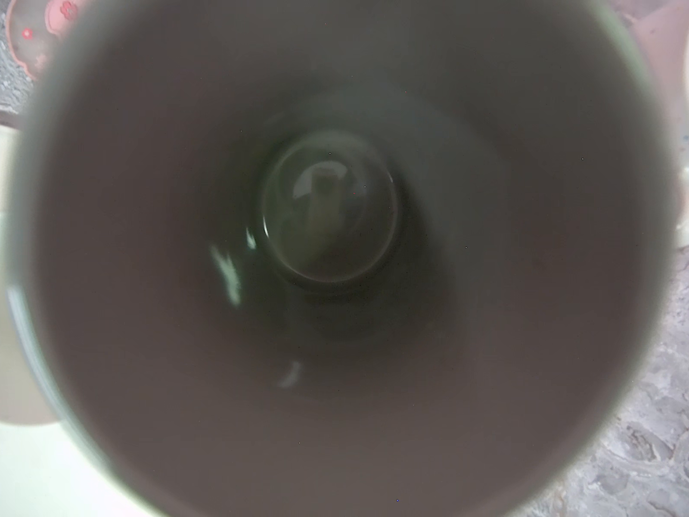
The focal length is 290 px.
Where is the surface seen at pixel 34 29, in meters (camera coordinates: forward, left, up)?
(0.179, 0.202, 0.140)

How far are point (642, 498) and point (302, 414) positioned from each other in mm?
367

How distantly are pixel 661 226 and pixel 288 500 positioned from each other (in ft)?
0.270

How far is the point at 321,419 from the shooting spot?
0.272 feet

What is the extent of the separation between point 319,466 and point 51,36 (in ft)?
0.930

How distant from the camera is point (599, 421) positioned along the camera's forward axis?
5.0 cm

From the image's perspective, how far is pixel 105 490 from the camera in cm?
20.9

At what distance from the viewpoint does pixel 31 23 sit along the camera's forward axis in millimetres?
178

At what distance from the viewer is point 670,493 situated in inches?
10.70

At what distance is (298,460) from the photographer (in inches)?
2.58

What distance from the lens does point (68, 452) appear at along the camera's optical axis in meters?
0.204

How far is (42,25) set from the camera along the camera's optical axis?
0.587 feet

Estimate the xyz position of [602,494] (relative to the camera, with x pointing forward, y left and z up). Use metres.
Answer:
(0.263, -0.222, -0.191)

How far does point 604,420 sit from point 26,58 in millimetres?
319

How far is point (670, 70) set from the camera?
0.236 meters

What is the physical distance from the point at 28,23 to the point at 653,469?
577mm

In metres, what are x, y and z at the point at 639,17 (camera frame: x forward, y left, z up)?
(0.229, -0.227, 0.175)
